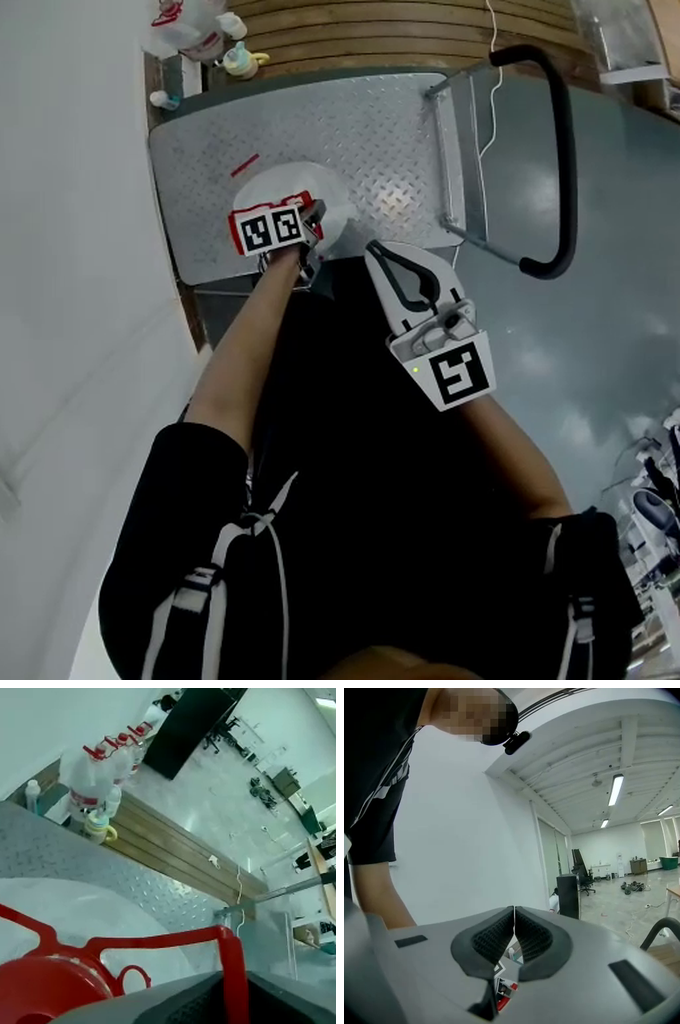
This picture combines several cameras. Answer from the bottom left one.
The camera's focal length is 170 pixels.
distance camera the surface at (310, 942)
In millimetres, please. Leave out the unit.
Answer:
1350
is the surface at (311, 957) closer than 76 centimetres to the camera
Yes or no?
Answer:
no
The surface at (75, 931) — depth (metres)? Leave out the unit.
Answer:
0.473
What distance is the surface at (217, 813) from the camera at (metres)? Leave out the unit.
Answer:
2.116
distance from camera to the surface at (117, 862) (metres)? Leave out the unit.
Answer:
0.658
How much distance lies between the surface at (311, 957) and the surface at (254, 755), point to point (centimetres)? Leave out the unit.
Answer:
535.3
